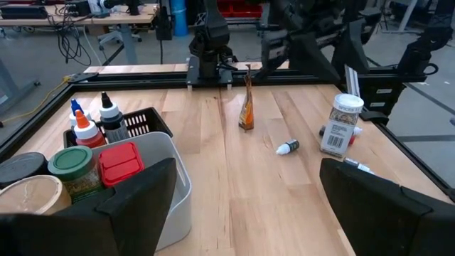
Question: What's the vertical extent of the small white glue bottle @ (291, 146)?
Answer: 1.6 centimeters.

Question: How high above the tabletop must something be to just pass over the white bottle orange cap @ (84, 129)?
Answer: 11.5 centimeters.

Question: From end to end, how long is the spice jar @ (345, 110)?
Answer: 10.9 centimeters.

